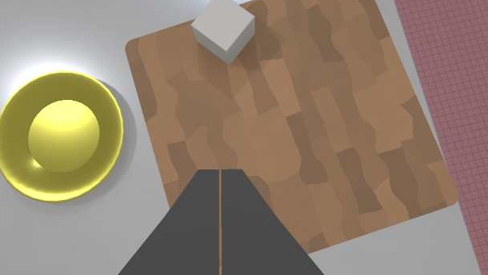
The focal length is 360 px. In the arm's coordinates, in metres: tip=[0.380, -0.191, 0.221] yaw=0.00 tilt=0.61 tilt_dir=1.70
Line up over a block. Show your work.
Block: pixel (224, 27)
Where the gripper would land, going straight down: (242, 175)
Offset right in the picture ≈ -0.017 m
Offset up in the picture ≈ 0.161 m
Picture right, in the arm's axes = (cos(yaw), sin(yaw)) = (cos(0.00), sin(0.00)) = (1.000, 0.000)
Picture up, in the arm's axes = (-sin(yaw), cos(yaw)) = (0.000, 1.000)
Move = offset right · picture right + offset up · picture up = -0.017 · (1.000, 0.000) + 0.161 · (0.000, 1.000) = (-0.017, 0.161) m
Goal = tip + move = (0.380, -0.191) + (-0.017, 0.161) = (0.363, -0.030) m
Length of the move = √((-0.017)² + 0.161²) = 0.162 m
Lined up before moving (within 0.02 m)? 0.162 ≥ 0.02, so no
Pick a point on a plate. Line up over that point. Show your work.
Plate: pixel (58, 136)
Where the gripper would land, going straight down: (242, 175)
Offset right in the picture ≈ -0.220 m
Offset up in the picture ≈ 0.048 m
Picture right, in the arm's axes = (cos(yaw), sin(yaw)) = (cos(0.00), sin(0.00)) = (1.000, 0.000)
Picture up, in the arm's axes = (-sin(yaw), cos(yaw)) = (0.000, 1.000)
Move = offset right · picture right + offset up · picture up = -0.220 · (1.000, 0.000) + 0.048 · (0.000, 1.000) = (-0.220, 0.048) m
Goal = tip + move = (0.380, -0.191) + (-0.220, 0.048) = (0.160, -0.143) m
Length of the move = √((-0.220)² + 0.048²) = 0.225 m
Lined up before moving (within 0.02 m)? 0.225 ≥ 0.02, so no
